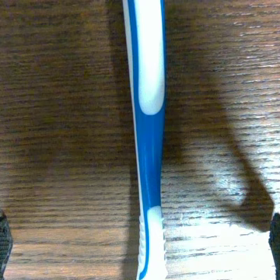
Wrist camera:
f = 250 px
Robot, how far are your fingertips from the blue toothbrush at [146, 140] (millimetres)? Tell me briefly. The blue toothbrush at [146, 140] is 40 mm away.
